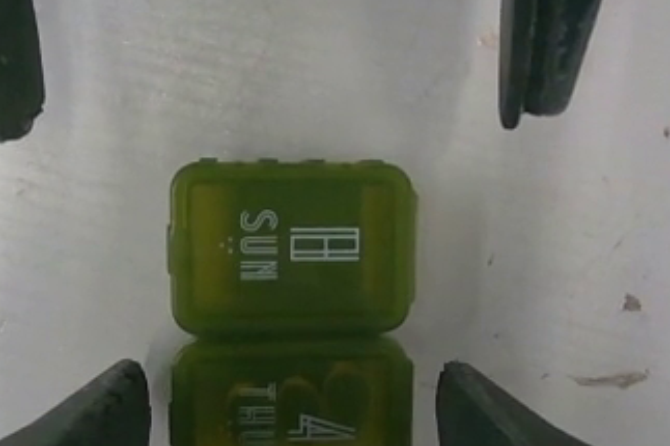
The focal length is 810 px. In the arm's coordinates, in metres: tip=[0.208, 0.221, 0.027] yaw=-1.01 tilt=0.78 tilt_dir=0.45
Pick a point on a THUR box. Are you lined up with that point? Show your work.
THUR box: at (291, 428)
Going straight down, the gripper lands at: (294, 379)
Gap right in the picture ≈ -0.002 m
Gap up in the picture ≈ -0.005 m
Picture right, in the arm's axes = (cos(yaw), sin(yaw)) = (cos(-1.01), sin(-1.01)) = (0.532, -0.847)
Picture up, in the arm's axes = (-sin(yaw), cos(yaw)) = (0.847, 0.532)
Move = gap right × picture right + gap up × picture up = -0.002 × (0.532, -0.847) + (-0.005) × (0.847, 0.532) = (-0.005, -0.001) m
New position = tip + move = (0.208, 0.221) + (-0.005, -0.001) = (0.203, 0.220) m
Length of the move = √((-0.005)² + (-0.001)²) = 0.005 m
Lined up (within 0.02 m)? 0.005 < 0.02, so yes
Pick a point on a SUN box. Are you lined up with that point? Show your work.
SUN box: at (291, 247)
Going straight down, the gripper lands at: (294, 379)
Gap right in the picture ≈ -0.002 m
Gap up in the picture ≈ 0.025 m
Picture right, in the arm's axes = (cos(yaw), sin(yaw)) = (cos(-1.01), sin(-1.01)) = (0.532, -0.847)
Picture up, in the arm's axes = (-sin(yaw), cos(yaw)) = (0.847, 0.532)
Move = gap right × picture right + gap up × picture up = -0.002 × (0.532, -0.847) + 0.025 × (0.847, 0.532) = (0.020, 0.015) m
New position = tip + move = (0.208, 0.221) + (0.020, 0.015) = (0.228, 0.236) m
Length of the move = √(0.020² + 0.015²) = 0.025 m
Lined up (within 0.02 m)? 0.025 ≥ 0.02, so no
